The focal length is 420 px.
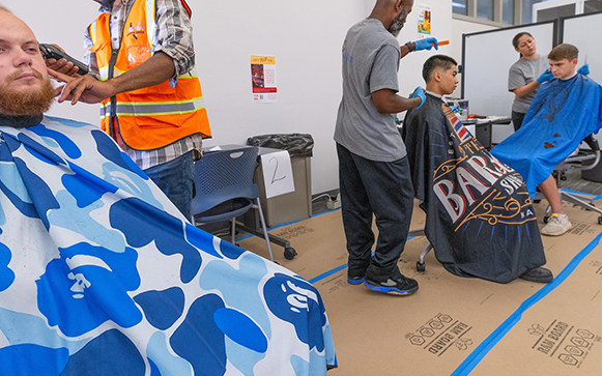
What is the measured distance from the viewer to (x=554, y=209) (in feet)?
9.40

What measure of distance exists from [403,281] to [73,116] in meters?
2.08

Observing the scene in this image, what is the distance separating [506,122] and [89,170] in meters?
3.95

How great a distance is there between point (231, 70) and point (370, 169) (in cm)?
168

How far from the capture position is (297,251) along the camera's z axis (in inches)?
107

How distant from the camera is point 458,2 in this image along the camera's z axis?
220 inches

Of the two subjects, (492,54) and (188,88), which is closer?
(188,88)

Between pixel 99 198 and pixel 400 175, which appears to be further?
pixel 400 175

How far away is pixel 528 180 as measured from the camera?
2.73m

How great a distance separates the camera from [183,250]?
0.92 m

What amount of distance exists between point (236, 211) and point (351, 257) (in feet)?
2.18

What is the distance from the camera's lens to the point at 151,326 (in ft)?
2.49

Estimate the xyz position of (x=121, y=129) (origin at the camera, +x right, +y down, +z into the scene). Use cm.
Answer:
(-56, -18, 129)

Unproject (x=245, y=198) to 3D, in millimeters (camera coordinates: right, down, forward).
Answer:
(-333, 61, 2454)

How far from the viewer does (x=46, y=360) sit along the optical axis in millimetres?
688

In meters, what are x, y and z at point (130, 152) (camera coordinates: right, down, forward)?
(-0.54, -0.11, 1.30)

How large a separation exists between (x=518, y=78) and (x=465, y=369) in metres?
3.08

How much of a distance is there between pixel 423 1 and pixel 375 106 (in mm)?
3135

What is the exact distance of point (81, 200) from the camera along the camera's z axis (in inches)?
35.2

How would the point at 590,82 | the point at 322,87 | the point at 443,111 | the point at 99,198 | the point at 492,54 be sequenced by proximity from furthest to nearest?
1. the point at 492,54
2. the point at 322,87
3. the point at 590,82
4. the point at 443,111
5. the point at 99,198

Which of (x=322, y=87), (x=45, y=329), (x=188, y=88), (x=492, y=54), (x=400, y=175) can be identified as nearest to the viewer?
(x=45, y=329)

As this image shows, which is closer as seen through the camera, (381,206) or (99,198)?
(99,198)

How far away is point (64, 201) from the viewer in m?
0.87
